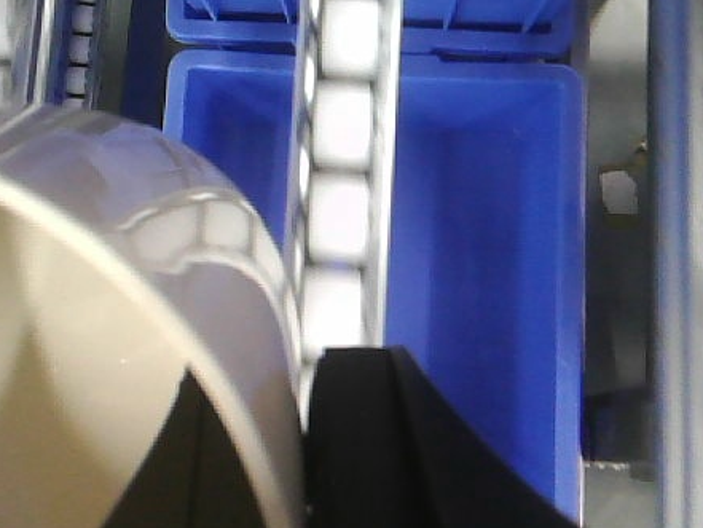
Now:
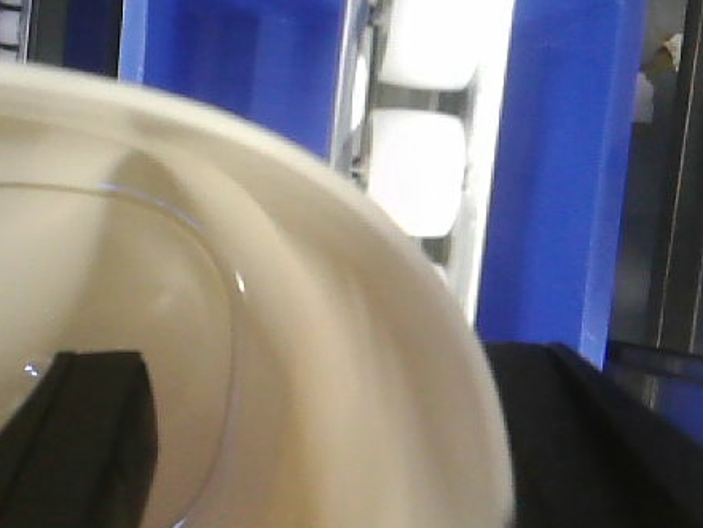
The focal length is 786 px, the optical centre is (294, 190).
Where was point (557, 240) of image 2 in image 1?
[534, 291]
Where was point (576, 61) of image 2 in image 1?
[536, 139]
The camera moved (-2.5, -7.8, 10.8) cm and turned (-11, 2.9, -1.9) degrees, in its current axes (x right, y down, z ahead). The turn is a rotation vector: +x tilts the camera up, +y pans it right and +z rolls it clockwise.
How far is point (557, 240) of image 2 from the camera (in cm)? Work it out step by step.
Same point in image 1: (534, 291)
Lens distortion: small
Corrected for the turn = (534, 291) rotated by (11, -2.9, 1.9) degrees = (489, 146)
Disparity in y = 146 - 240 = -94 px
Pixels from centre = 146 - 190 = -44 px
Depth = (focal length * move down - pixels from centre * move ahead) / disparity = (786 * (-7.8) - (-44) * 10.8) / (-94) = (-6130.8 - (-475.2)) / (-94) = -5655.6 / (-94) = 60.2 cm
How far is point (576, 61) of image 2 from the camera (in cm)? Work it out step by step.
Same point in image 1: (536, 139)
Lens distortion: small
Corrected for the turn = (536, 139) rotated by (11, -2.9, 1.9) degrees = (504, -7)
Disparity in x = 504 - 576 = -72 px
Pixels from centre = 504 - 294 = 210 px
Depth = (focal length * move right - pixels from centre * move ahead) / disparity = (786 * (-2.5) - 210 * 10.8) / (-72) = (-1965 - 2268) / (-72) = -4233 / (-72) = 58.8 cm
